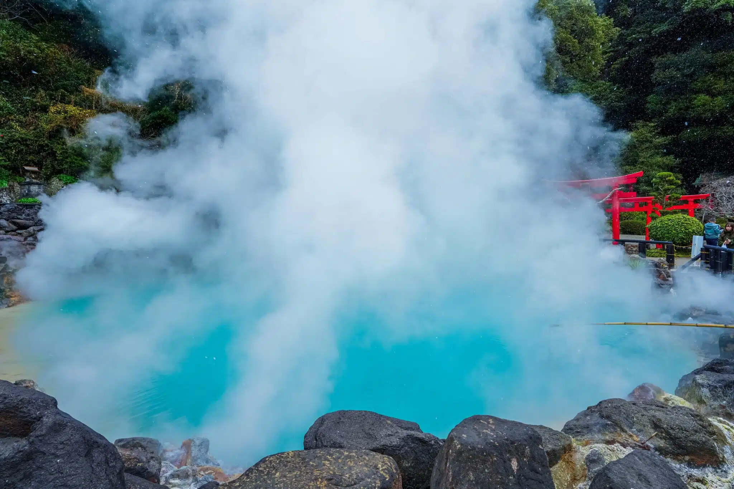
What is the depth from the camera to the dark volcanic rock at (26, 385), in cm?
312.5
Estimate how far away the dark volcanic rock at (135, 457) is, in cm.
222.9
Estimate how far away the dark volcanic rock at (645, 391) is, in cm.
307.8
